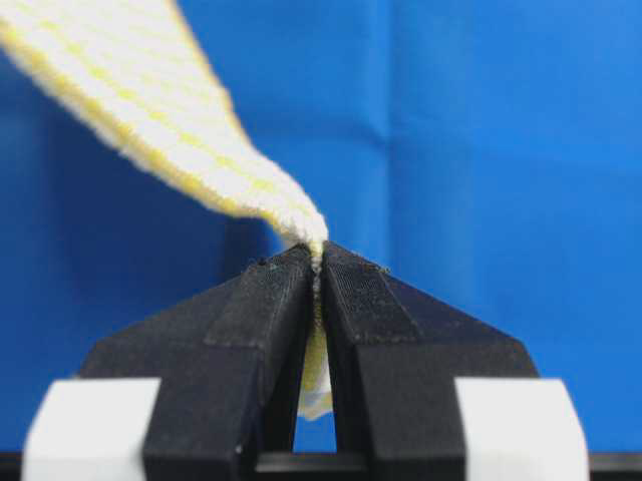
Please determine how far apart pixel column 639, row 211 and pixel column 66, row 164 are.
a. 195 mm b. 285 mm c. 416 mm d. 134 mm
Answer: b
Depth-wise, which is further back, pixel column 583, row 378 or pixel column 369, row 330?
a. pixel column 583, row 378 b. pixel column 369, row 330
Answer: a
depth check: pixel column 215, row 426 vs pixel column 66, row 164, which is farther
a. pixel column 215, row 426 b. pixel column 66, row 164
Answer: b
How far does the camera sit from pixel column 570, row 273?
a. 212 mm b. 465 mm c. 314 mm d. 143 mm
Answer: c
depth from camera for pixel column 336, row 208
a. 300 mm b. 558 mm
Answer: a
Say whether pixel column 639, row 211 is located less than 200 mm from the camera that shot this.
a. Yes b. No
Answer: b
